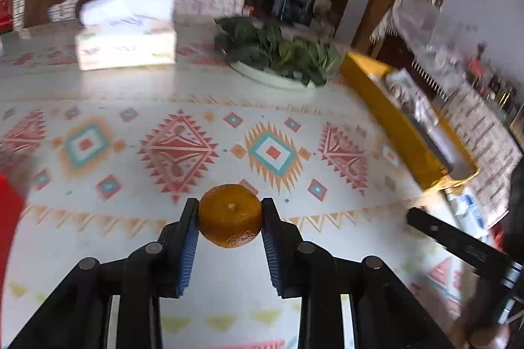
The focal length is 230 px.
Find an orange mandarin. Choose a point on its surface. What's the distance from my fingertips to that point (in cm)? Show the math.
Where the fingertips would meet: pixel (229, 204), depth ≈ 13.1 cm
Orange mandarin: pixel (230, 215), depth ≈ 10.6 cm
Ahead = object depth - fingertip depth = 10.6 - 13.1 = -2.5 cm
Right of the fingertips ≈ 0.1 cm
Down from the fingertips ≈ -0.1 cm
Straight-line distance = √(ahead² + right² + down²) = √((-2.5)² + 0.1² + (-0.1)²) = 2.5 cm
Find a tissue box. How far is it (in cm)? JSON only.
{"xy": [126, 39], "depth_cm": 24.7}
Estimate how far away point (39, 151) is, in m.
0.166
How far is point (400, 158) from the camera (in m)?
0.260
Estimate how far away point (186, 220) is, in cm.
9.7
